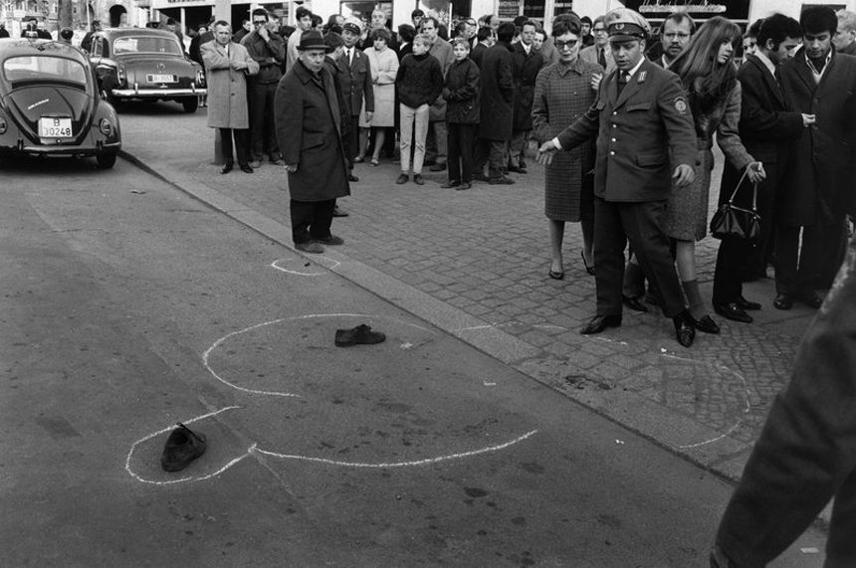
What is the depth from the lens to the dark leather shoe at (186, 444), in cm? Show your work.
Edges: (191, 428), (166, 472)
Physical span across the view ~ 22.0 cm
Span in the image = sqrt((191 - 166)**2 + (472 - 428)**2) = 51 px
Focal length ~ 890 px
Distance = focal length * physical span / span in the image = 890 * 22.0 / 51 = 383.9 cm
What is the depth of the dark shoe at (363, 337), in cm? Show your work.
Edges: (334, 339), (386, 335)
Physical span across the view ~ 32.2 cm
Span in the image = sqrt((386 - 334)**2 + (339 - 335)**2) = 52 px
Distance = focal length * physical span / span in the image = 890 * 32.2 / 52 = 551.1 cm
